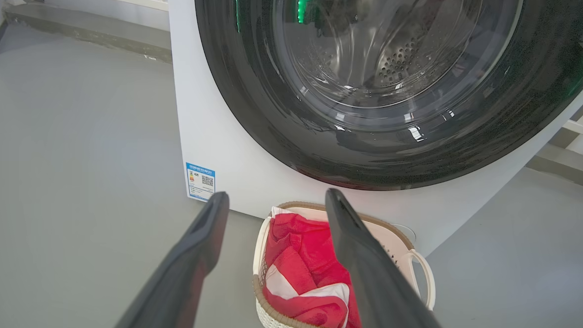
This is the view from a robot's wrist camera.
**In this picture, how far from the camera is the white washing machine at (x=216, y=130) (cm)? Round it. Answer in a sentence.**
From where the picture was taken, the white washing machine at (x=216, y=130) is about 42 centimetres away.

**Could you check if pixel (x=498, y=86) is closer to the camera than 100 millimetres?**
Nope

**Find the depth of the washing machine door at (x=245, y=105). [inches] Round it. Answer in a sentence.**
The depth of the washing machine door at (x=245, y=105) is 14 inches.

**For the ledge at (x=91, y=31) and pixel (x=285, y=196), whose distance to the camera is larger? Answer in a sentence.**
Given the ledge at (x=91, y=31) and pixel (x=285, y=196), the farther one from the lens is the ledge at (x=91, y=31).

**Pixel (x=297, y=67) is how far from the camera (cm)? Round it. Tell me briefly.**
The z-distance from the camera to pixel (x=297, y=67) is 35 centimetres.

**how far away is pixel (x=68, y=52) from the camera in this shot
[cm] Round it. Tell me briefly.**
Pixel (x=68, y=52) appears at a camera distance of 94 centimetres.

